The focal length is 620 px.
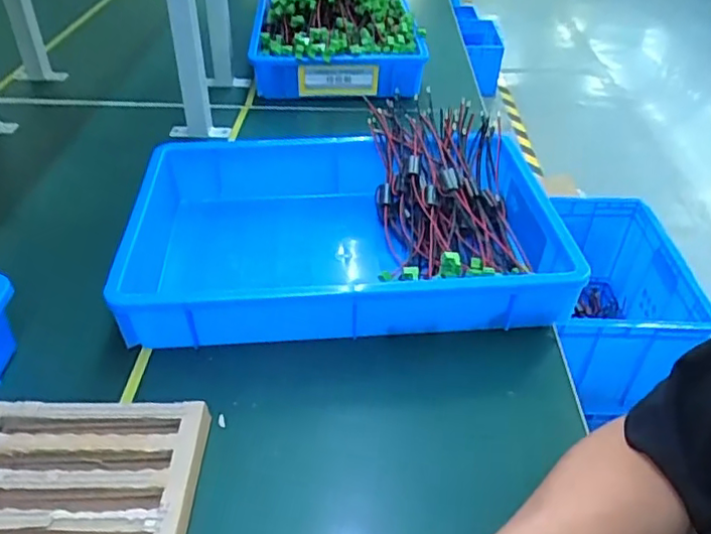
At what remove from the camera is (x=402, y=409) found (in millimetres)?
525

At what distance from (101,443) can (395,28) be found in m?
0.729

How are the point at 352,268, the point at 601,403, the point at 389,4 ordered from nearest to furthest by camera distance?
the point at 352,268
the point at 389,4
the point at 601,403

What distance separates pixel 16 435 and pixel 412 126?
502 mm

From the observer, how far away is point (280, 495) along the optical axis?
463 millimetres

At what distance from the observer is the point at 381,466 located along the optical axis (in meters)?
0.487

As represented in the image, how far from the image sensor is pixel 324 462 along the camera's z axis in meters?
0.487

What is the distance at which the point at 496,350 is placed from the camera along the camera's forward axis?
1.908ft

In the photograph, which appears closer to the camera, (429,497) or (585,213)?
(429,497)

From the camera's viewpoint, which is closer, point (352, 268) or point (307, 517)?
point (307, 517)

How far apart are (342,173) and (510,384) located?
32.8 cm

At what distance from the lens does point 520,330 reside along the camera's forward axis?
0.591m

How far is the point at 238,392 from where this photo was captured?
0.534 meters

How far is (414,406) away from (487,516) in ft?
0.346

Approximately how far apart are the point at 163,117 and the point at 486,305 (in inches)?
22.03

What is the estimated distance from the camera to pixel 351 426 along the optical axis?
20.08 inches

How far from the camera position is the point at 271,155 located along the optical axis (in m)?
0.727

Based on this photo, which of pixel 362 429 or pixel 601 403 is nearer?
pixel 362 429

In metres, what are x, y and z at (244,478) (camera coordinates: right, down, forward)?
(-0.085, 0.162, 0.472)

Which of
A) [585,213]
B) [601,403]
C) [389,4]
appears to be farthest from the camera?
[585,213]

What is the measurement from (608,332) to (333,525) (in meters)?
0.700

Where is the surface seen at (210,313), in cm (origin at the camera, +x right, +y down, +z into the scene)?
(-12.6, 4.1, 53.6)

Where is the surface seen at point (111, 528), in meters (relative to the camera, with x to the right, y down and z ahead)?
(-0.168, 0.180, 0.423)
